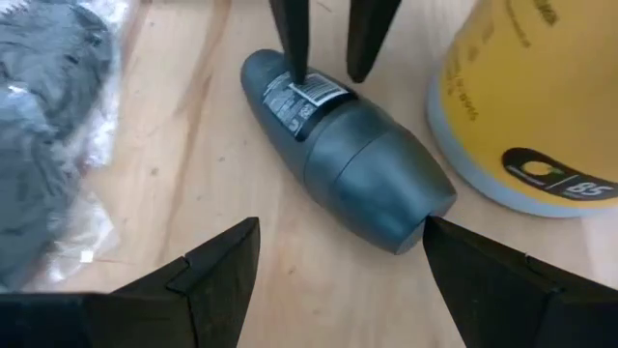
| the yellow bin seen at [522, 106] offset from gripper (L/R) (inches) | right: 2.4 |
| in-hand camera vertical offset from the tool axis to the yellow bin (inches) | up: 1.6 |
| gripper advance to level with the yellow bin (inches) | 0.3 |
